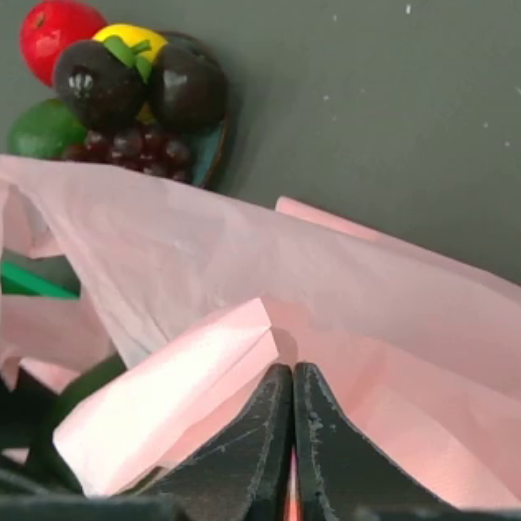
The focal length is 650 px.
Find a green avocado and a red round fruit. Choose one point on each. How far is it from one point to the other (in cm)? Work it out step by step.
Green avocado: at (43, 131), depth ~ 53.3 cm
Red round fruit: at (55, 23), depth ~ 53.1 cm
Difference in the image plane ~ 8.9 cm
Depth difference = 53.3 - 53.1 = 0.2 cm
Distance = sqrt(difference in the image plane**2 + depth difference**2) = sqrt(8.9**2 + 0.2**2) = 8.9 cm
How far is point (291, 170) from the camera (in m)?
0.498
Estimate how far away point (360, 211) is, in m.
0.462
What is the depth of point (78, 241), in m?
0.269
